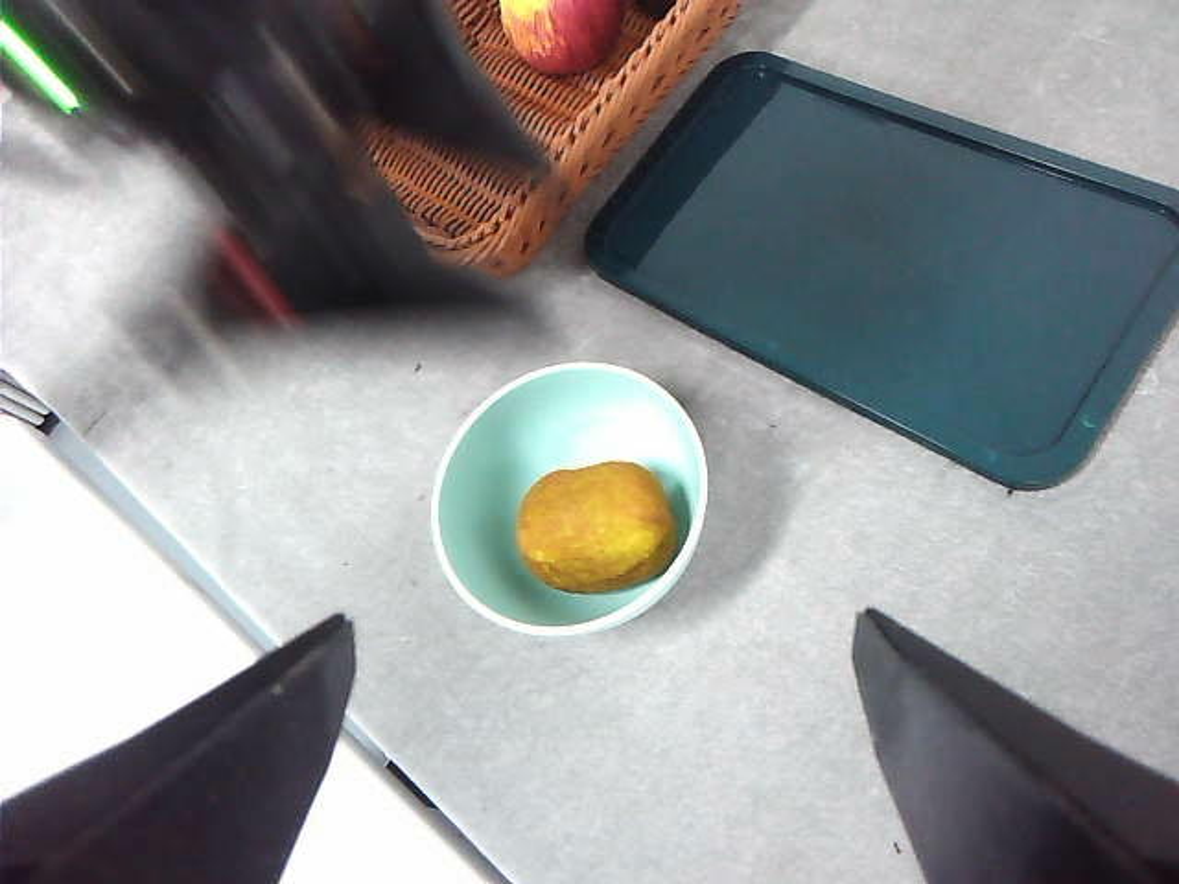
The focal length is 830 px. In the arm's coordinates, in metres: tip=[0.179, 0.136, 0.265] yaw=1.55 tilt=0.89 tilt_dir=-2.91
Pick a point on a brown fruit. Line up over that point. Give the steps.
Brown fruit: pixel (597, 529)
Where the gripper would land: (781, 789)
Offset right in the image ≈ -0.061 m
Offset up in the image ≈ 0.096 m
Image right, in the arm's axes = (cos(yaw), sin(yaw)) = (cos(1.55), sin(1.55)) = (0.021, 1.000)
Image up, in the arm's axes = (-sin(yaw), cos(yaw)) = (-1.000, 0.021)
Move = offset right · image right + offset up · image up = -0.061 · (0.021, 1.000) + 0.096 · (-1.000, 0.021) = (-0.097, -0.059) m
Goal = tip + move = (0.179, 0.136) + (-0.097, -0.059) = (0.082, 0.077) m
Length of the move = √((-0.097)² + (-0.059)²) = 0.114 m
Already lined up (within 0.02 m)? 0.114 ≥ 0.02, so no
